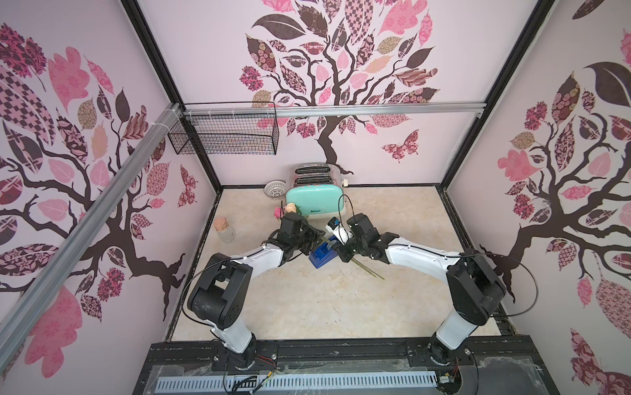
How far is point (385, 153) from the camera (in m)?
1.150
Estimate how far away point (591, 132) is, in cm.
59.4
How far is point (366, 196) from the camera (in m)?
1.201
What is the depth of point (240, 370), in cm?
72.1
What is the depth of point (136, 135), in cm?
72.5
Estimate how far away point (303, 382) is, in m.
0.712
